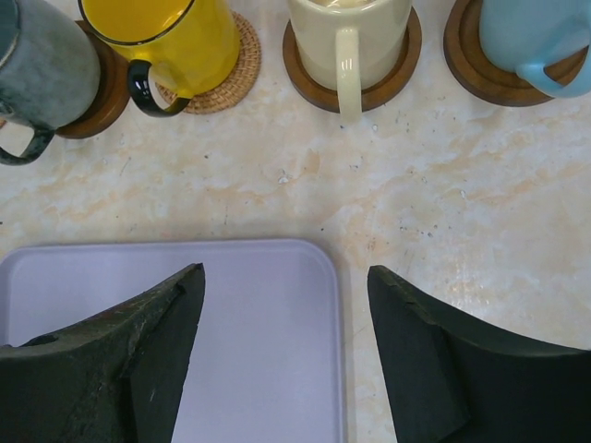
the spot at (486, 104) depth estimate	10.8 in
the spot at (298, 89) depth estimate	11.4 in
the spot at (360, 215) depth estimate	11.1 in
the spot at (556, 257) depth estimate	10.1 in
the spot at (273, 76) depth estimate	12.0 in
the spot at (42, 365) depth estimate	2.1 in
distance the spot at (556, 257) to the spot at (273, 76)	10.2 in
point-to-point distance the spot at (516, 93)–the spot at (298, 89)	6.4 in
